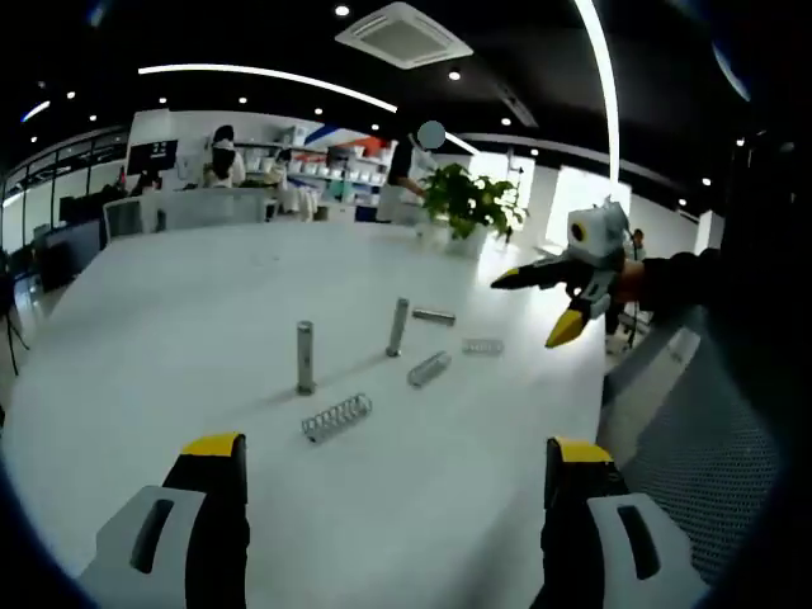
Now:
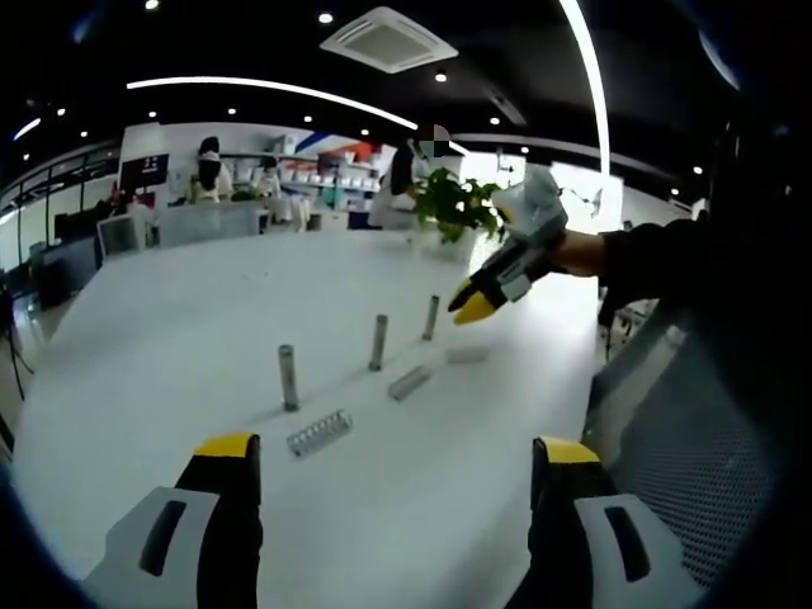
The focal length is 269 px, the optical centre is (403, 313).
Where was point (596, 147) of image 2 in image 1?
[606, 153]
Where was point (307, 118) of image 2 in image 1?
[318, 110]
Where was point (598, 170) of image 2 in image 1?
[607, 177]
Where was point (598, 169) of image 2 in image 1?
[607, 175]
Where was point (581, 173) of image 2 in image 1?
[590, 178]
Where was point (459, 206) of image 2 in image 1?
[471, 202]
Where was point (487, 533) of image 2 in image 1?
[512, 525]
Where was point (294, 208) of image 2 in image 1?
[302, 199]
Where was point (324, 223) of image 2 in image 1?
[331, 216]
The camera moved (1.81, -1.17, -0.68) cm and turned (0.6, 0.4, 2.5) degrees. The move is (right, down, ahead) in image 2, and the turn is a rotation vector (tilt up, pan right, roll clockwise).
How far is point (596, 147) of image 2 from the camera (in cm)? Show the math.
In image 1: (606, 153)
Lens distortion: too large to triangulate
Depth by eye ≈ 287.3 cm
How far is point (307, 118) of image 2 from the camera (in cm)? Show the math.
In image 1: (318, 110)
Lens distortion: too large to triangulate
Depth by eye ≈ 354.5 cm
